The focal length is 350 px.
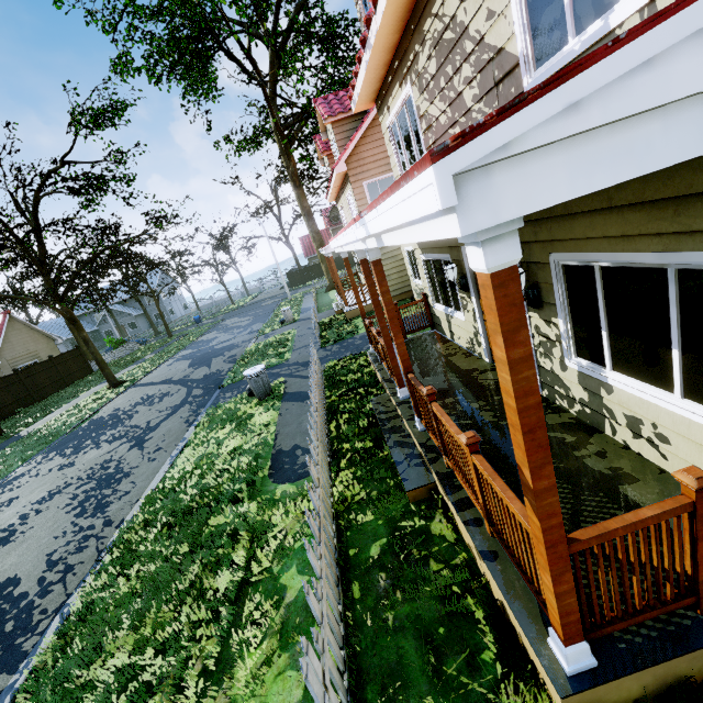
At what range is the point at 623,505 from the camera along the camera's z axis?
315 cm

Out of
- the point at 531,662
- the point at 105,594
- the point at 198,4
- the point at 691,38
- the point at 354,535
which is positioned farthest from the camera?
the point at 198,4

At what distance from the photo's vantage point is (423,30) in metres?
5.00

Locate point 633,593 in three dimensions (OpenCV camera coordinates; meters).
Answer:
(2.01, 1.73, 2.51)

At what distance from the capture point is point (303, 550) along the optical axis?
4363 mm

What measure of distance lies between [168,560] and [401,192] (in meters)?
5.76

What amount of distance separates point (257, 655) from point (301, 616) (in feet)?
1.68

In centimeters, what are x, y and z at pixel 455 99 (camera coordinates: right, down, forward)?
(142, -346, 482)

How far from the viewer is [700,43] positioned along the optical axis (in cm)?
125

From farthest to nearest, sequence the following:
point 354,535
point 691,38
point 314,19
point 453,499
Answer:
1. point 314,19
2. point 354,535
3. point 453,499
4. point 691,38

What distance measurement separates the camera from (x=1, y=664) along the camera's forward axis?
4488 mm

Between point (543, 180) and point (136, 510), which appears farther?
point (136, 510)

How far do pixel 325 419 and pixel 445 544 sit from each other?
4.01 meters

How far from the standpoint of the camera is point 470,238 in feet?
4.91

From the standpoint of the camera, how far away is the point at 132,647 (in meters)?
3.98

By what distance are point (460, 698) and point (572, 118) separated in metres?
3.64

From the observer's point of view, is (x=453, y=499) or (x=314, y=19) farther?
(x=314, y=19)

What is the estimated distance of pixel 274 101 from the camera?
28.0 m

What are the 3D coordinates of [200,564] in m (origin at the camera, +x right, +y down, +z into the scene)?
(-2.03, 2.85, 4.71)

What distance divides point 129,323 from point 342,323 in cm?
5389

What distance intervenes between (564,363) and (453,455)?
1.90 metres

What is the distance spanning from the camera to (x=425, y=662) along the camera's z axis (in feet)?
9.37

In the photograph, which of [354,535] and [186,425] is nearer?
[354,535]
